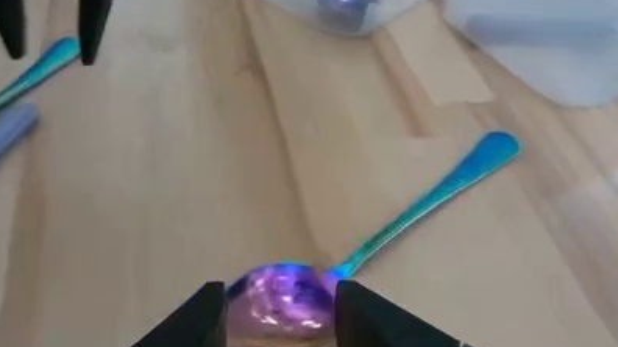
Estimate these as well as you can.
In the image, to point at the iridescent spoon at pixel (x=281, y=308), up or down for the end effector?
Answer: down
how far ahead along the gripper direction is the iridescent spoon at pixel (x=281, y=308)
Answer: 66mm
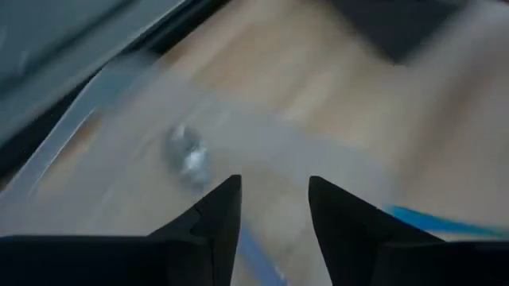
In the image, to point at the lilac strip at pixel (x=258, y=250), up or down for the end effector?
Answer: down
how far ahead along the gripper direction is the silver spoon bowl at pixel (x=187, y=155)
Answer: 104mm
